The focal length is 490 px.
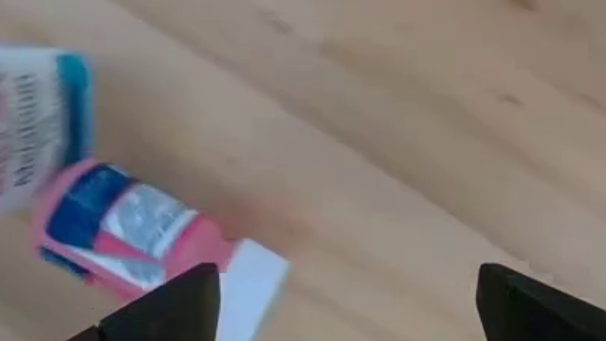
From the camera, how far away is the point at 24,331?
0.216m

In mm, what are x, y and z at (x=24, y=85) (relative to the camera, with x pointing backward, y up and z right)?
(-134, 23, -75)

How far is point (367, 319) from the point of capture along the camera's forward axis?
0.185 metres

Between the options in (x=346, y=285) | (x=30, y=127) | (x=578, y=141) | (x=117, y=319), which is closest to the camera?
(x=117, y=319)

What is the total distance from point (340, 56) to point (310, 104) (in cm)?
1.9

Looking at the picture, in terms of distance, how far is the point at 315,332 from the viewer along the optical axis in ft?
0.625

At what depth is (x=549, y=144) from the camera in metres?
0.162

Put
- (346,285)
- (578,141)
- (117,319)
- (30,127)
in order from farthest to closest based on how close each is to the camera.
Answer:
(346,285) > (578,141) > (30,127) > (117,319)

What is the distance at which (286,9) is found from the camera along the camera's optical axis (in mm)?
170

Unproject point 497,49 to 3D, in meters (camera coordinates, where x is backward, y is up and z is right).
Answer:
(-0.160, 0.039, 0.063)

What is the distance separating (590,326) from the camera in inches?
2.86

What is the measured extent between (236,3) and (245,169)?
58 mm

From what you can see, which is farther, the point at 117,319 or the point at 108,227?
the point at 108,227

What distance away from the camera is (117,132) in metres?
0.190

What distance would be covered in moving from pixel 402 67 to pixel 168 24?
8.4 centimetres

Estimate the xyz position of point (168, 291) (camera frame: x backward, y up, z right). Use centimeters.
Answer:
(-8.8, -2.2, -2.4)

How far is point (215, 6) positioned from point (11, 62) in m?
0.069

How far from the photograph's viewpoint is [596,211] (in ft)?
0.536

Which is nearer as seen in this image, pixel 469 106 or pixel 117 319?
pixel 117 319

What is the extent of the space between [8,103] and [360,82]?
0.345 feet

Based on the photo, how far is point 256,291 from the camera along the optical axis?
0.511 ft

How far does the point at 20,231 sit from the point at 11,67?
10.0cm
